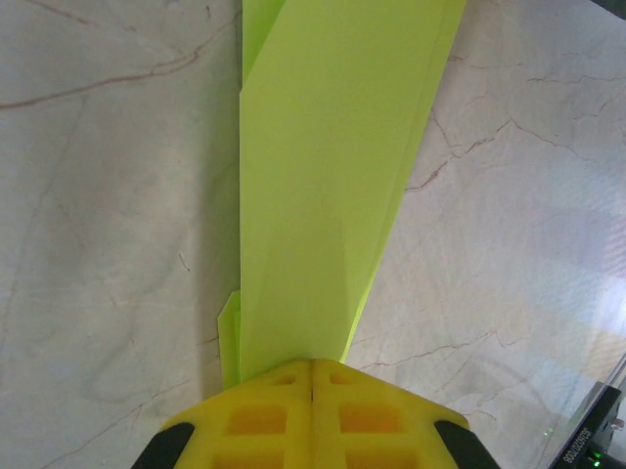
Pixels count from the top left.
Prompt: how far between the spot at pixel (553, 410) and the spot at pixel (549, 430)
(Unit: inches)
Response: Approximately 0.6 inches.

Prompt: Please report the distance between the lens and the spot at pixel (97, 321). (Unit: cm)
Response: Approximately 6.1 centimetres.

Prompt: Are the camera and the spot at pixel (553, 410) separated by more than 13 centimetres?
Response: Yes.

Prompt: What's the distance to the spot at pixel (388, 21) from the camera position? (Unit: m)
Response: Approximately 0.085 metres.

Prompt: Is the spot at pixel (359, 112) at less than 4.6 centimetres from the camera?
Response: No.

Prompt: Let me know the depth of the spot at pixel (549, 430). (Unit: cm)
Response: Approximately 25.7 centimetres.

